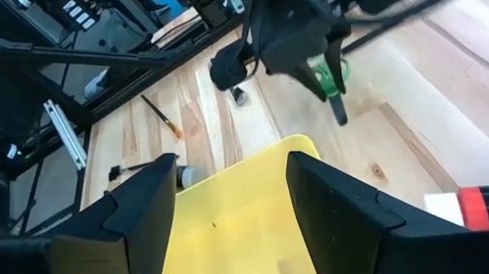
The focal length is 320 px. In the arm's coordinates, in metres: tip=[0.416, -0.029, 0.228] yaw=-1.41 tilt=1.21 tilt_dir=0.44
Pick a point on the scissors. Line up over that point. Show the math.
Scissors: at (329, 83)
Where the gripper would land: below the picture
Offset right in the picture ≈ 0.017 m
Offset up in the picture ≈ 0.194 m
Picture right, in the arm's axes = (cos(yaw), sin(yaw)) = (cos(-1.41), sin(-1.41)) = (0.160, -0.987)
Picture up, in the arm's axes = (-sin(yaw), cos(yaw)) = (0.987, 0.160)
Move = offset right * picture right + offset up * picture up = 0.017 * (0.160, -0.987) + 0.194 * (0.987, 0.160) = (0.194, 0.014) m
Goal = tip + move = (0.416, -0.029) + (0.194, 0.014) = (0.610, -0.015) m
Distance to move = sqrt(0.194^2 + 0.014^2) = 0.195 m
Lined up to begin with (within 0.02 m)? 0.195 >= 0.02, so no
